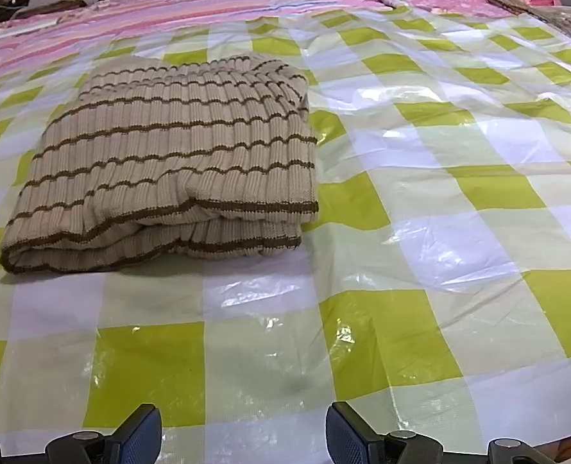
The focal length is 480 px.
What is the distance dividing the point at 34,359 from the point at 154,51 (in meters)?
0.484

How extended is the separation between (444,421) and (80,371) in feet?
0.545

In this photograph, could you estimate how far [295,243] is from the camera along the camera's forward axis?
0.256 metres

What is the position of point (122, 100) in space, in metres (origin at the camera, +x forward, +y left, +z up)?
(0.304, 0.108, 0.092)

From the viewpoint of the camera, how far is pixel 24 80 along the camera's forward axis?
622mm

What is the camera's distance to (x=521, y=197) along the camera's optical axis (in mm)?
289

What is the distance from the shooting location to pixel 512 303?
21.8 cm

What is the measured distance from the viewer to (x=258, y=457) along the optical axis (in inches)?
6.81

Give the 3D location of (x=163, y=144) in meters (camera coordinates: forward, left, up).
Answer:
(0.283, 0.073, 0.055)

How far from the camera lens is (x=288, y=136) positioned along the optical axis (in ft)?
0.890

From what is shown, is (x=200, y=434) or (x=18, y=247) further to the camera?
(x=18, y=247)

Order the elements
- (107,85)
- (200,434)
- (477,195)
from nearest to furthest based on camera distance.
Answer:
(200,434) → (477,195) → (107,85)

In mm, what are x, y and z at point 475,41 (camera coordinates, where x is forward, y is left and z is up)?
(591, -264, 270)

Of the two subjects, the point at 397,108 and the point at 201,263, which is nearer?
the point at 201,263

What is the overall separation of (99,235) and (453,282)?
189mm

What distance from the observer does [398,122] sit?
0.376 metres

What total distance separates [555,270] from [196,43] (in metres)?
0.519

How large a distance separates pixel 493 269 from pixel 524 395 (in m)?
0.079

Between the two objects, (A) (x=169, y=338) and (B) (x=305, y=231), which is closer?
(A) (x=169, y=338)

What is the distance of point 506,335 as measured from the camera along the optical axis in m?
0.202

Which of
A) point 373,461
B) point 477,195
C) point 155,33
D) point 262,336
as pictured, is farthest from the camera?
point 155,33

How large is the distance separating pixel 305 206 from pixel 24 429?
17.3 cm

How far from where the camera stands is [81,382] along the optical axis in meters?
0.202
